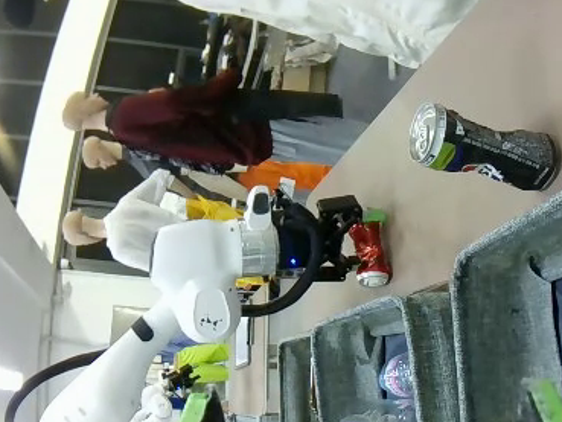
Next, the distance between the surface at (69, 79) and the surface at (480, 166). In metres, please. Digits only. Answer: 5.84
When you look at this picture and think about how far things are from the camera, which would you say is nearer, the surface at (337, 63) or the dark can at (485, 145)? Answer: dark can at (485, 145)
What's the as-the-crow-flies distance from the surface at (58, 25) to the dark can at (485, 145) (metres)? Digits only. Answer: 6.07
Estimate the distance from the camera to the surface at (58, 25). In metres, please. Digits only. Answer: 5.55
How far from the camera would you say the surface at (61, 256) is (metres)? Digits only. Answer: 5.66
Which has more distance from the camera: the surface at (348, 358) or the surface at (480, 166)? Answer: surface at (348, 358)
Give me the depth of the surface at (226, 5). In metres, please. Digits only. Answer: 0.87
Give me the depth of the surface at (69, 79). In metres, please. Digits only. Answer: 5.58
